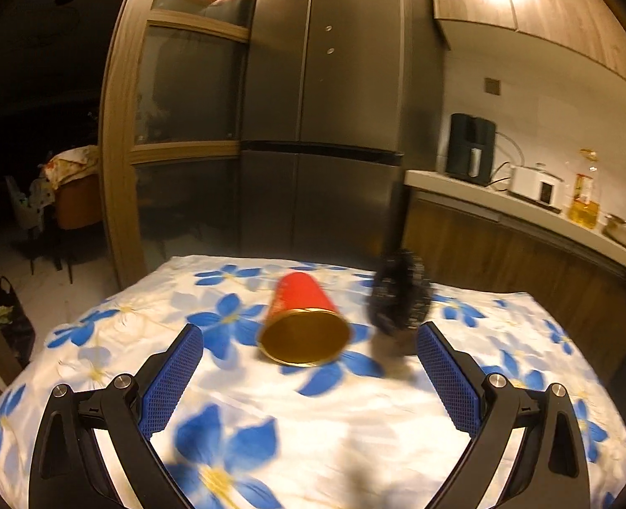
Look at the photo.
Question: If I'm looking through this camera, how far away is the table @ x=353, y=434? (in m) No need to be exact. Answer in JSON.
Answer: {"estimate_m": 0.15}

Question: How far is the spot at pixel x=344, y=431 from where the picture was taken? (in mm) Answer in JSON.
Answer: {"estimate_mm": 156}

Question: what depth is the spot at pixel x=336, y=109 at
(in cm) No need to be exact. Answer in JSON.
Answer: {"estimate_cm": 73}

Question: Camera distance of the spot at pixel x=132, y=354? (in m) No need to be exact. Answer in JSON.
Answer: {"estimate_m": 0.18}

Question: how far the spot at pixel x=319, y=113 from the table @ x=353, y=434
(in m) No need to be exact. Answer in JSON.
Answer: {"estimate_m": 0.86}

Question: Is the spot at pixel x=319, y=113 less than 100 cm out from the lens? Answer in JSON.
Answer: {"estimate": true}

